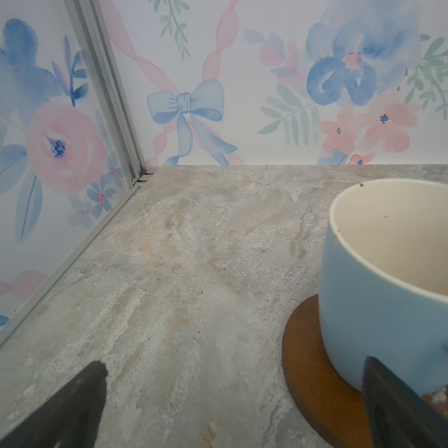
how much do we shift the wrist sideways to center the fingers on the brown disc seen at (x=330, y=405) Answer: Right 6.3 cm
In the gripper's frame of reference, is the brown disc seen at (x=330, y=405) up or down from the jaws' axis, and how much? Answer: Down 7.1 cm
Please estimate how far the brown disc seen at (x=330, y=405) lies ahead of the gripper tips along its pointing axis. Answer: 3.1 cm
